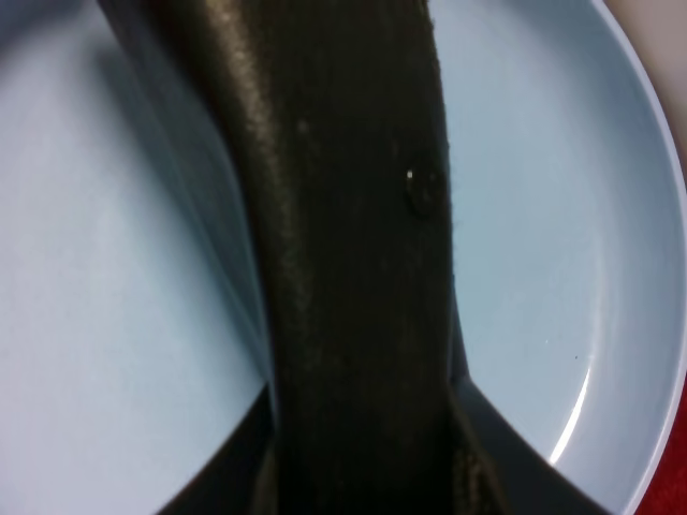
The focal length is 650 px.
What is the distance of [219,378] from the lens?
16.9cm

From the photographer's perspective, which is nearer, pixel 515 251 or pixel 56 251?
pixel 56 251

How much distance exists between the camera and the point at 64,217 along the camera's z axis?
0.523 feet

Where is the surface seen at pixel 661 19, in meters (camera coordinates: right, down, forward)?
(0.092, -0.070, 0.193)

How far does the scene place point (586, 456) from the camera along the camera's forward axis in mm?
195

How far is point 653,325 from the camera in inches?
7.89

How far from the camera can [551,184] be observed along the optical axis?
20.8 centimetres

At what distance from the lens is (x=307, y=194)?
73 mm

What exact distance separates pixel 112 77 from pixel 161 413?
84 millimetres

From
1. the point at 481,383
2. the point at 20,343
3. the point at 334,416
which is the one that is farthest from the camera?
the point at 481,383

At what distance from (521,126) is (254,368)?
111mm

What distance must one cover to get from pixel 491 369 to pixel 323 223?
0.450ft

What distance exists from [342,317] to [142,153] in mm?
106

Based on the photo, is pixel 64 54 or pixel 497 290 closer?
pixel 64 54

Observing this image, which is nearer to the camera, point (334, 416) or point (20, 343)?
point (334, 416)

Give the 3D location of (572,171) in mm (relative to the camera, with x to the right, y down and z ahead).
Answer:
(72, -28, 208)

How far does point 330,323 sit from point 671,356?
6.16 inches

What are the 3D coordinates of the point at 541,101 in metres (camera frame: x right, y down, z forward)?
(0.061, -0.049, 0.205)

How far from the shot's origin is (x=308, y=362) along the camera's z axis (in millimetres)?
77

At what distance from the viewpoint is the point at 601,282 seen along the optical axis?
20.9 cm

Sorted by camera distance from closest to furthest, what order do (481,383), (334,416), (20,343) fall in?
(334,416), (20,343), (481,383)

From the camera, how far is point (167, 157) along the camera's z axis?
0.165 metres

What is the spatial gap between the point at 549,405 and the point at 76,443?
144 mm
